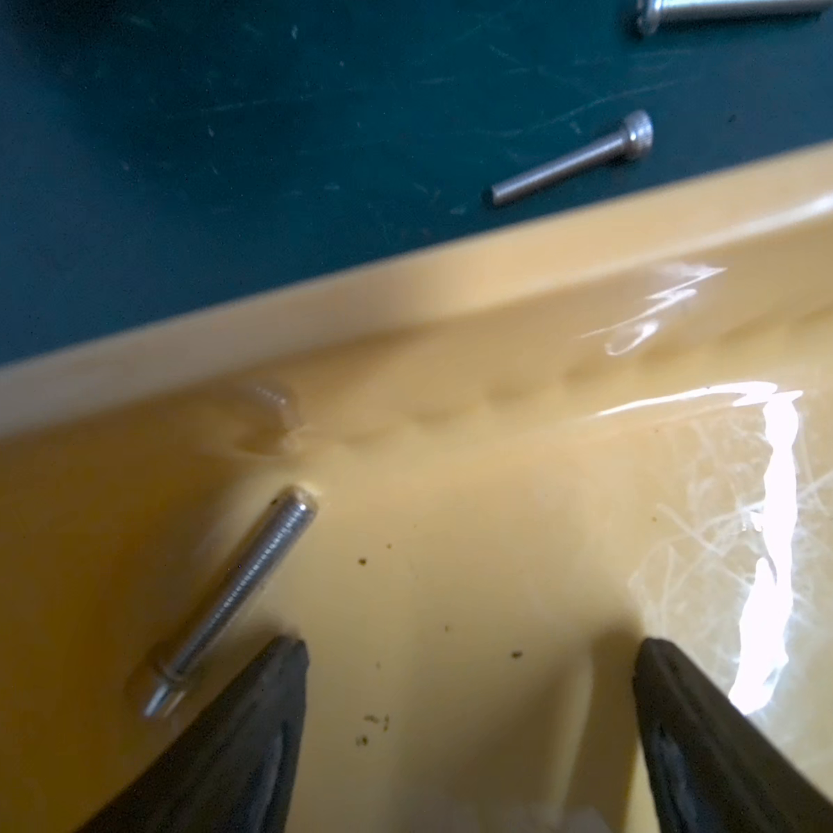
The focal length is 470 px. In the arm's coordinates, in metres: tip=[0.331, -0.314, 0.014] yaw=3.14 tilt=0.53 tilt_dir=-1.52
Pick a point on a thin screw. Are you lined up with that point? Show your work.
Thin screw: at (291, 513)
Going straight down, the gripper lands at: (473, 662)
Offset right in the picture ≈ -0.036 m
Offset up in the picture ≈ 0.030 m
Picture right, in the arm's axes = (cos(yaw), sin(yaw)) = (cos(3.14), sin(3.14)) = (-1.000, 0.002)
Picture up, in the arm's axes = (-sin(yaw), cos(yaw)) = (-0.002, -1.000)
Move = offset right · picture right + offset up · picture up = -0.036 · (-1.000, 0.002) + 0.030 · (-0.002, -1.000) = (0.036, -0.030) m
Target = tip + move = (0.331, -0.314) + (0.036, -0.030) = (0.367, -0.344) m
Distance to move = √(0.036² + (-0.030)²) = 0.047 m
Lined up (within 0.02 m)? 0.047 ≥ 0.02, so no
